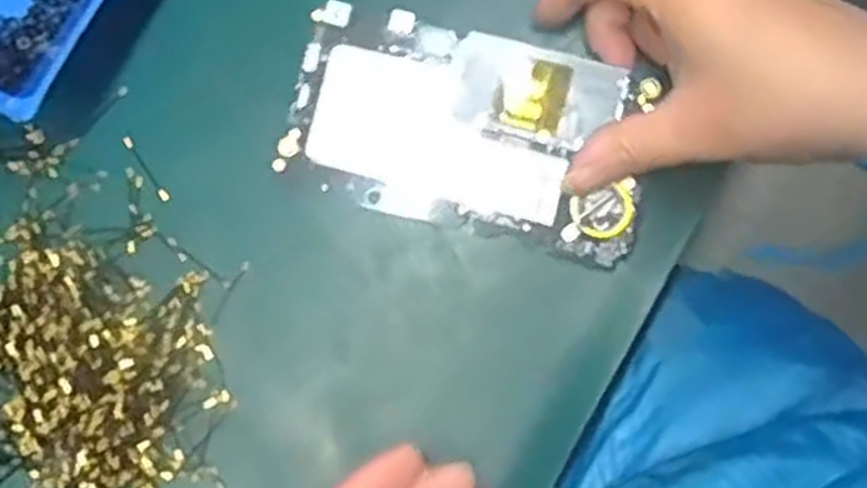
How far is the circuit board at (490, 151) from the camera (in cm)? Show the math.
Opposite edges: (290, 107), (642, 197)
Actual size ~ 12.5 cm
Size in pixels = sqrt((642 - 290)**2 + (197 - 107)**2) = 363 px
Focal length ~ 960 px
Depth = focal length * actual size / size in pixels = 960 * 12.5 / 363 = 33.1 cm
